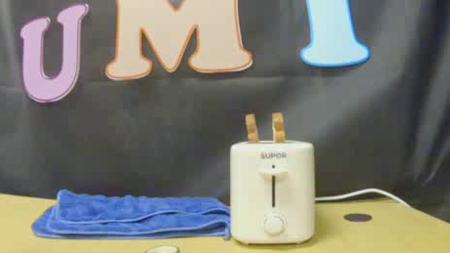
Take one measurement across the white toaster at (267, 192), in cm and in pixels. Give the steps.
Actual span ~ 13.0 cm
Endpoints: (230, 192), (314, 192)
Apparent span = 314 - 230 = 84 px
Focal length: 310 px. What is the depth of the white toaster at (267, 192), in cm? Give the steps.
Depth = focal length * actual span / apparent span = 310 * 13.0 / 84 = 48.0 cm
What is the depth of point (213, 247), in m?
0.46
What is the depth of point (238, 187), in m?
0.47
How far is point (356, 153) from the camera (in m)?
0.73
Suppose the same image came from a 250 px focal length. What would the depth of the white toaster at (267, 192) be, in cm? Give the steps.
Depth = focal length * actual span / apparent span = 250 * 13.0 / 84 = 38.7 cm
